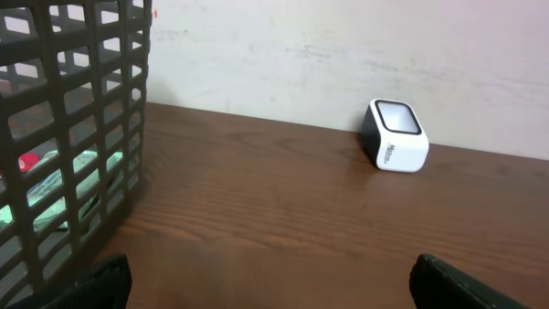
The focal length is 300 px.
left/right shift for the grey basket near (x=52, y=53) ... left 100 millimeters
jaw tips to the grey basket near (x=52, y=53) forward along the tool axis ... 75 millimeters
